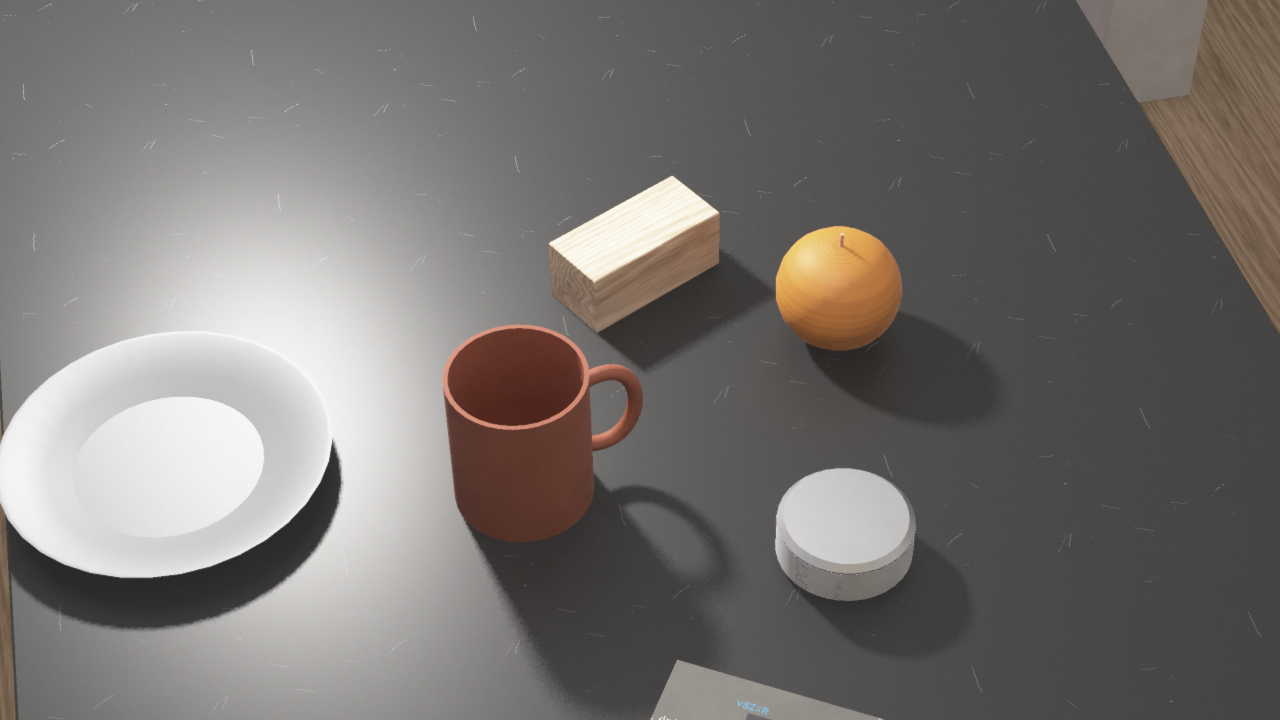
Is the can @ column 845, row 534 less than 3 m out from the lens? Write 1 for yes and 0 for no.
1

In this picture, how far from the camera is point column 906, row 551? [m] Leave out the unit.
1.4

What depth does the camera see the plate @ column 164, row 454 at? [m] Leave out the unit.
1.5

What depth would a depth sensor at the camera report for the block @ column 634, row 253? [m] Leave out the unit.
1.6

